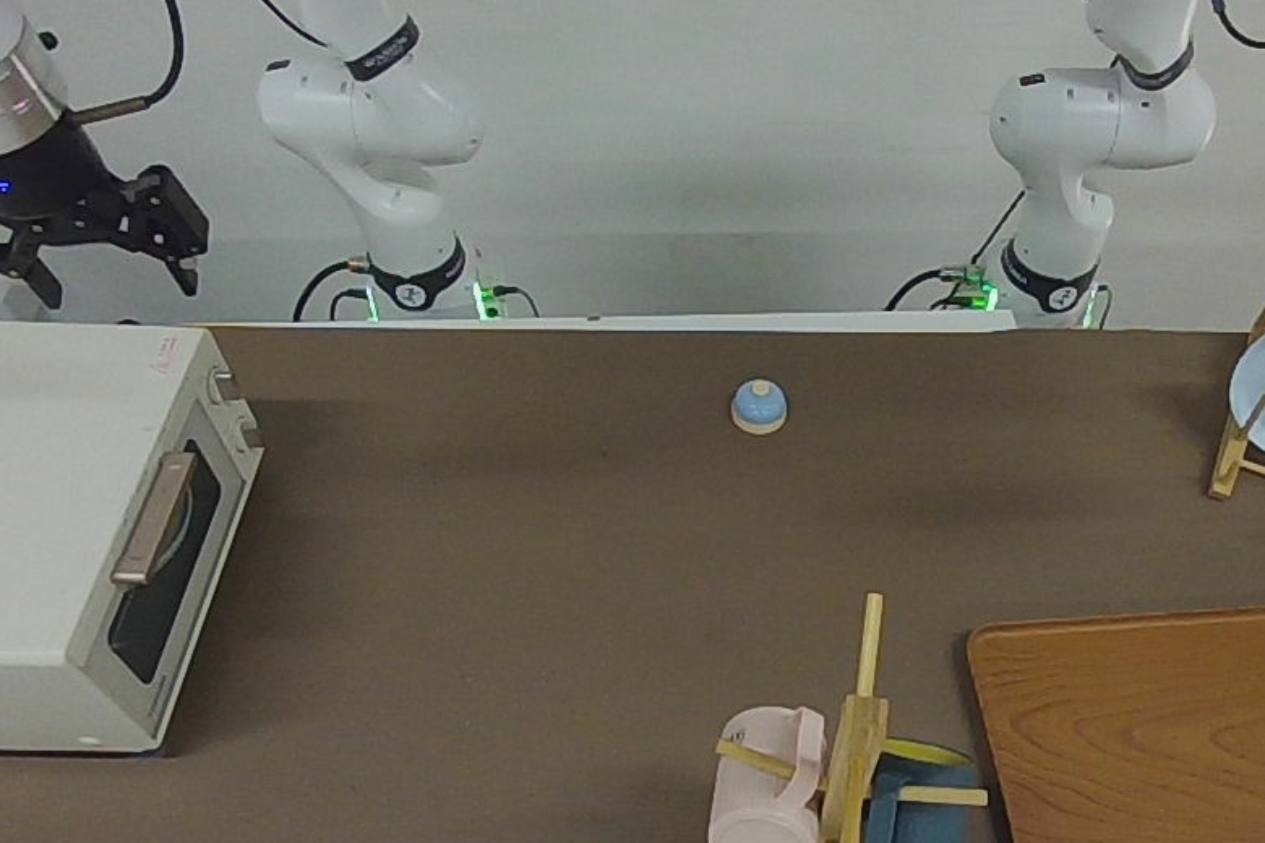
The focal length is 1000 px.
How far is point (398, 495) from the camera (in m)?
1.086
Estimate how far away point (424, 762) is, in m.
0.915
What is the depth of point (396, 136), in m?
1.091
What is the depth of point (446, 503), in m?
1.086
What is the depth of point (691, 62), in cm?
160.9
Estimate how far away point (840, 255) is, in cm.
194.5
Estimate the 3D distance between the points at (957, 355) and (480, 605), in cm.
64.3
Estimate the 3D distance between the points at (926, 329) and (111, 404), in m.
0.887
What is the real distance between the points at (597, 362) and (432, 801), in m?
0.557
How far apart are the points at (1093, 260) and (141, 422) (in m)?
1.083
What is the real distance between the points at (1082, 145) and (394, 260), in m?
0.830
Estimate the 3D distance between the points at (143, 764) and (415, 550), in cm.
31.2
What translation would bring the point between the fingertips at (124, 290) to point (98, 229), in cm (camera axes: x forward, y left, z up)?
-7.8, -3.1, 2.1
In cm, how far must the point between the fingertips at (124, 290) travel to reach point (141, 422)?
19.7
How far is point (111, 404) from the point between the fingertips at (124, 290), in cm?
21.5
